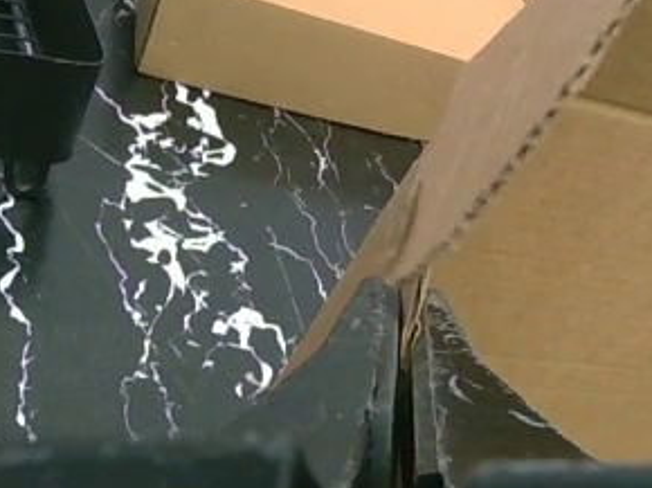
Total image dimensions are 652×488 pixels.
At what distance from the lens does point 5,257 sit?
1.161ft

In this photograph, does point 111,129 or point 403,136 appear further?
point 403,136

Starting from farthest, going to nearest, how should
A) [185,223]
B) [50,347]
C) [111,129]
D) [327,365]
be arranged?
[111,129], [185,223], [50,347], [327,365]

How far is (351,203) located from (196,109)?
0.313 ft

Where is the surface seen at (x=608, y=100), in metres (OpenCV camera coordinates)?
(0.057, -0.029, 0.170)

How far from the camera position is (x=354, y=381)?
0.10 m

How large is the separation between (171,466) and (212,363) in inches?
12.73

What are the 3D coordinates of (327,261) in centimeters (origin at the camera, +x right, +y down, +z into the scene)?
(0.2, 0.8, 42.4)

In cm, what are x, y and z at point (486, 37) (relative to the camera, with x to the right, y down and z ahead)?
(10.0, -12.8, 52.9)

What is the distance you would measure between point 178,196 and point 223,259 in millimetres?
40

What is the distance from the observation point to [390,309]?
4.92 inches

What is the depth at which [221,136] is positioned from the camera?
461 mm

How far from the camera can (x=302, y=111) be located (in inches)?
19.76

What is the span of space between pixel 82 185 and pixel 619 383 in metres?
0.26

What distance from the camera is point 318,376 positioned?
10.2 centimetres

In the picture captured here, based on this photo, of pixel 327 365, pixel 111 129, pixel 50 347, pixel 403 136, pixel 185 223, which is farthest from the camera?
pixel 403 136

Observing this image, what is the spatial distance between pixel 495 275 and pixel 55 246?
0.743 ft

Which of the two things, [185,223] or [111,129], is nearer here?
[185,223]

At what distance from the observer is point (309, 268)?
1.365 ft

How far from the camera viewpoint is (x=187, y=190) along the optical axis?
0.42m

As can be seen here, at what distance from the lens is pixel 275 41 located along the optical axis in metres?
0.47

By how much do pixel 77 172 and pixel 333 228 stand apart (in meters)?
0.12
